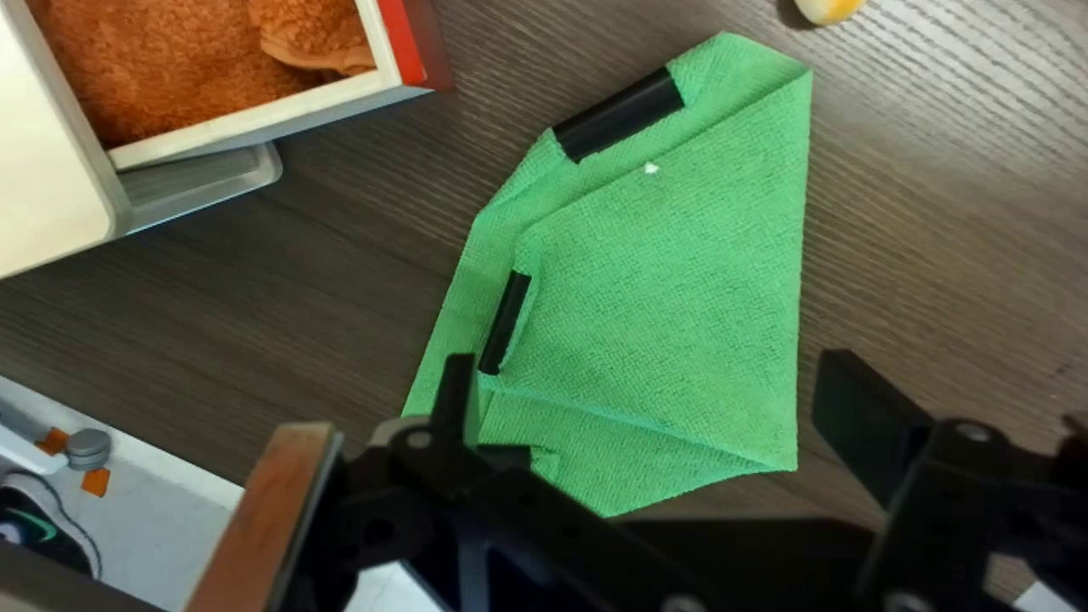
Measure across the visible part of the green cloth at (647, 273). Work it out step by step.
Physical size: about 15.4 cm
Endpoints: (458, 266), (799, 280)
Apparent size = sqrt((799 - 458)^2 + (280 - 266)^2) = 341 px
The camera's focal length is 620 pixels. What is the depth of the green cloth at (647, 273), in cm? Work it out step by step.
Distance = focal length * physical size / apparent size = 620 * 15.4 / 341 = 28.0 cm
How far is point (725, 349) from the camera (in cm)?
29.2
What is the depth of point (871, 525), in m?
0.32
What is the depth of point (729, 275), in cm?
28.0
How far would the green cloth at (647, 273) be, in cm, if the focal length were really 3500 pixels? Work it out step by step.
Distance = focal length * physical size / apparent size = 3500 * 15.4 / 341 = 158.1 cm
